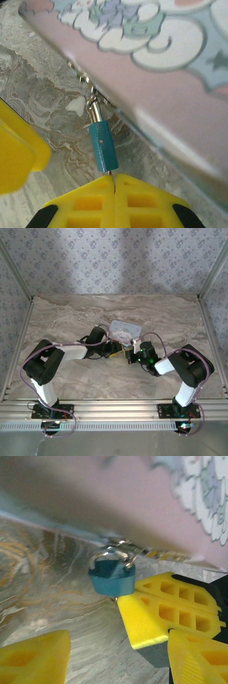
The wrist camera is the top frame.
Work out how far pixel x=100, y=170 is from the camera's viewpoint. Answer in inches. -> approximately 3.9 in
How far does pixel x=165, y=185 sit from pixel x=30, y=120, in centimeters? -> approximately 13.6 cm
